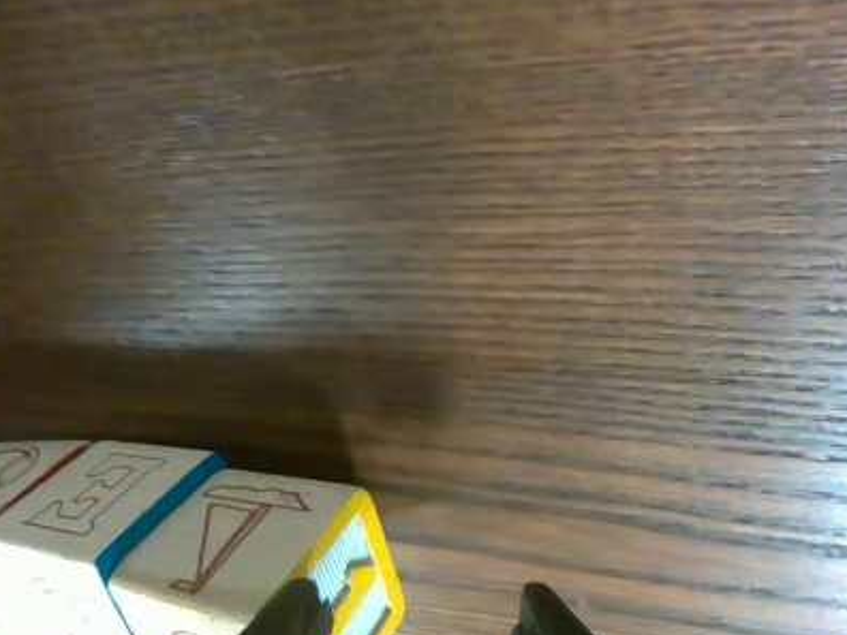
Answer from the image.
If the wrist turned the camera toward the pale wooden block near column 60, row 541, would it be turning right or left? left
Nudge the butterfly block near column 264, row 531 a little rightward in the picture: are the pale wooden block near column 60, row 541 and the butterfly block near column 264, row 531 then closer together or further apart? further apart
